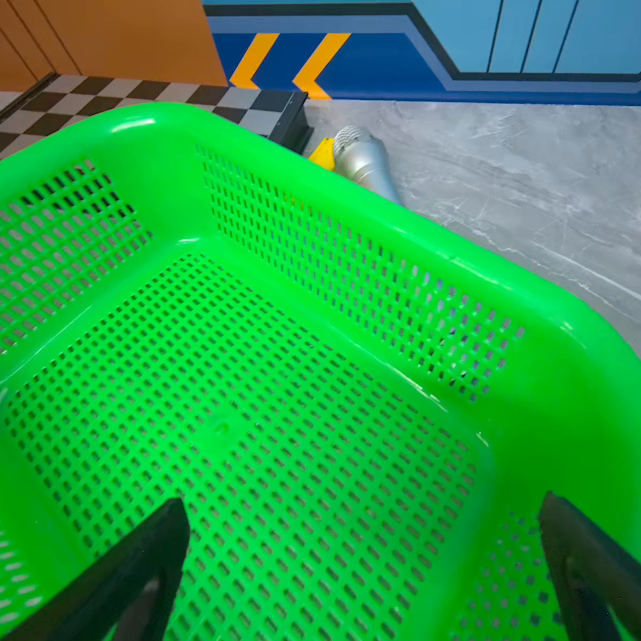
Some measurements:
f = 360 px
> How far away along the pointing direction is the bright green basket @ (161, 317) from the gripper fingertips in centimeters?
18.0 cm
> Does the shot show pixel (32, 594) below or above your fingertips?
below
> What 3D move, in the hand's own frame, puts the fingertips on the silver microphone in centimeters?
left by 0.7 cm, up by 6.5 cm, forward by 26.8 cm
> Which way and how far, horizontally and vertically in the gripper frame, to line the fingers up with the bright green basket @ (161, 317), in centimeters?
left by 15.8 cm, down by 3.7 cm
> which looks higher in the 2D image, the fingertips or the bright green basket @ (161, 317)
the bright green basket @ (161, 317)
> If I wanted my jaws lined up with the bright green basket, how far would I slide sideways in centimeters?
left by 15.8 cm
